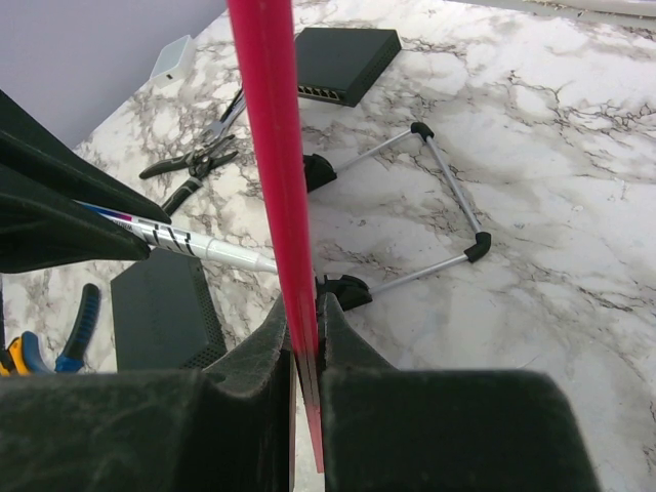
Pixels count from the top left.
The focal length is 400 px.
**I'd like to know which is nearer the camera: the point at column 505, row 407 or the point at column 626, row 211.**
The point at column 505, row 407.

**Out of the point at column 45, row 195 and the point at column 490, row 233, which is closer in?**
The point at column 45, row 195.

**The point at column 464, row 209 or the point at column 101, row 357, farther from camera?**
The point at column 101, row 357.

